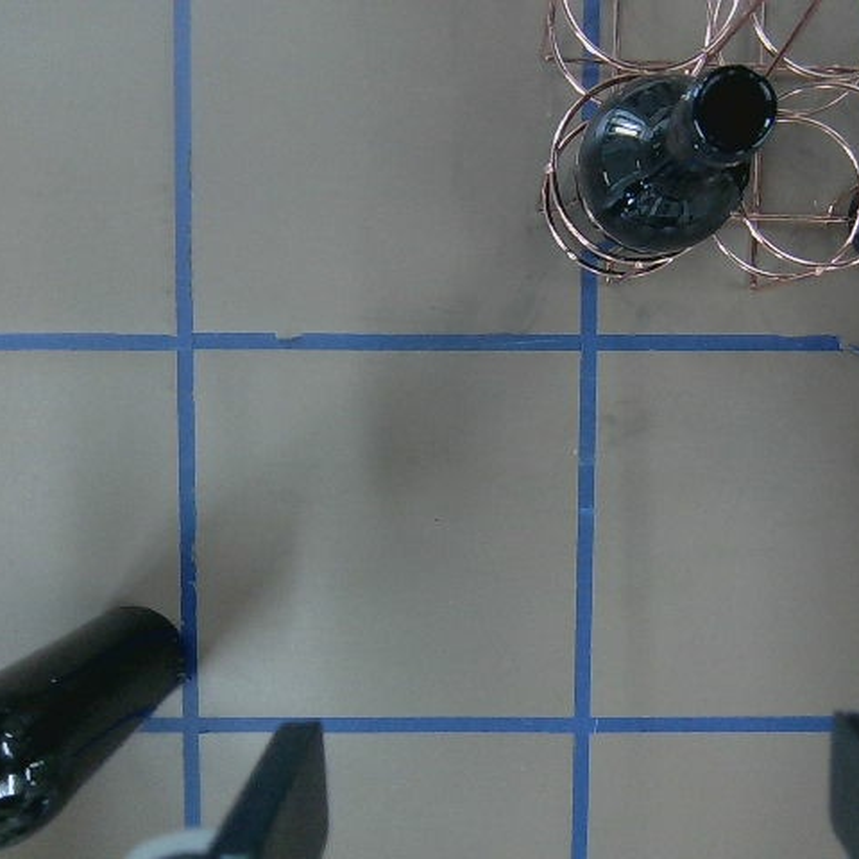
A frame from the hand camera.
Q1. How much do the fingers need to go left or right to get in line with the bottle at pixel column 679, row 192 (centimeters)? Use signs: + is right.
A1. 5.2

Q2. How far past the fingertips, in the pointing direction, is the bottle at pixel column 679, row 192 (centimeters)?
A2. 17.2

